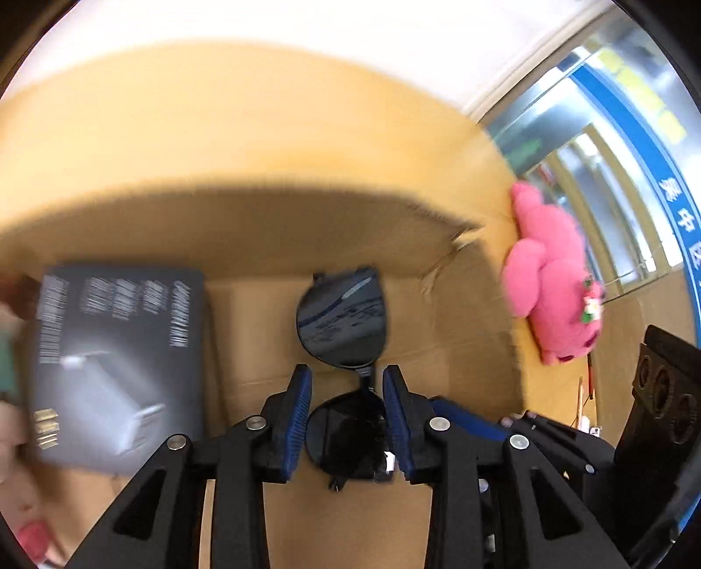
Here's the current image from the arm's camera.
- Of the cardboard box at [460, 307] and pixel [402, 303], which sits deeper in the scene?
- The farther one is pixel [402, 303].
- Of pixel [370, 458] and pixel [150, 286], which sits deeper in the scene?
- The farther one is pixel [370, 458].
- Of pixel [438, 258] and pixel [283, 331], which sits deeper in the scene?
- The farther one is pixel [438, 258].
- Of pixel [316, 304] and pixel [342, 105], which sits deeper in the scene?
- The farther one is pixel [342, 105].
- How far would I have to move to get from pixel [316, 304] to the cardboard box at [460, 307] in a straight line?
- I'd say 4.4 inches.
